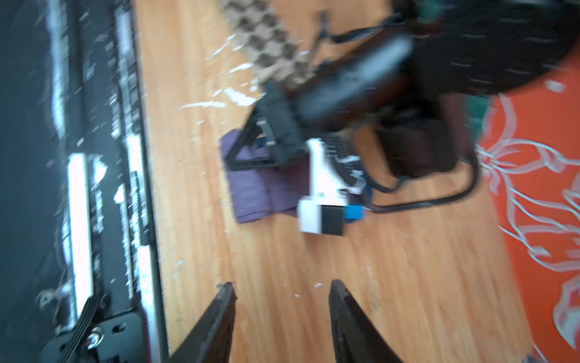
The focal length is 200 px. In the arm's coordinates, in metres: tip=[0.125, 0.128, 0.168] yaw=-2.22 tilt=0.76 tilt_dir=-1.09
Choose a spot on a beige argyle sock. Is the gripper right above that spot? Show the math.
Beige argyle sock: at (267, 41)
Spot straight below the gripper: (230, 249)
Offset right in the image ≈ 0.037 m
Offset up in the image ≈ 0.268 m
Image right, in the arm's axes = (cos(yaw), sin(yaw)) = (cos(-2.22), sin(-2.22)) = (-0.605, -0.797)
Image up, in the arm's axes = (-sin(yaw), cos(yaw)) = (0.797, -0.605)
Move = offset right × image right + offset up × image up = 0.037 × (-0.605, -0.797) + 0.268 × (0.797, -0.605) = (0.191, -0.192) m
Target = tip + move = (0.125, 0.128) + (0.191, -0.192) = (0.316, -0.064) m
Distance to move = √(0.191² + (-0.192)²) = 0.271 m
Lined up (within 0.02 m)? 0.271 ≥ 0.02, so no
